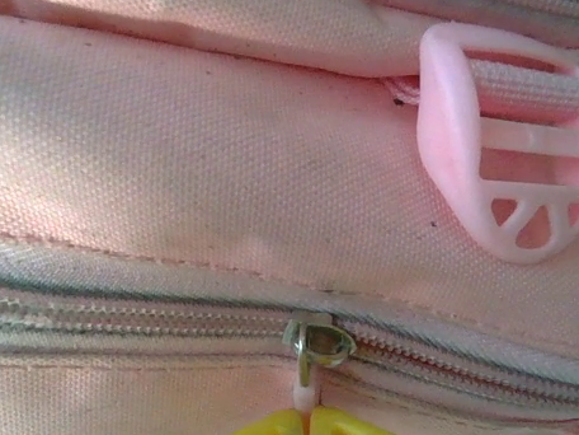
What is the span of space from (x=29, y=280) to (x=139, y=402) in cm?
3.3

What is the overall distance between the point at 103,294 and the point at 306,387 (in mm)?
42

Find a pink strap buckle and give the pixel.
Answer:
(517, 145)

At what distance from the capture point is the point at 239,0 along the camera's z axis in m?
0.092

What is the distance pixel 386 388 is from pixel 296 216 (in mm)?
42

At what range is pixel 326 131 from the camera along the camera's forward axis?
0.319ft

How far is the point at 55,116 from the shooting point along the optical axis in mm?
84

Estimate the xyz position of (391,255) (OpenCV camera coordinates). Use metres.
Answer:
(0.019, 0.007, 0.094)

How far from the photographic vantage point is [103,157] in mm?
84

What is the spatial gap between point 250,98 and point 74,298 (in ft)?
0.155

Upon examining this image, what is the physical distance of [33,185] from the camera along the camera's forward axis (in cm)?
8.1

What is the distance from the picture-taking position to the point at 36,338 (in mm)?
87

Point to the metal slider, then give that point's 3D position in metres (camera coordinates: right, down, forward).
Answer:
(320, 342), at (0.006, 0.023, 0.091)

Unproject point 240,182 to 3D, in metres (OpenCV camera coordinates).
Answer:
(-0.008, -0.006, 0.088)

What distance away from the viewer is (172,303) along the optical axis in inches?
3.49

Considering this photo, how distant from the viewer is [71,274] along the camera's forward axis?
8.3 cm
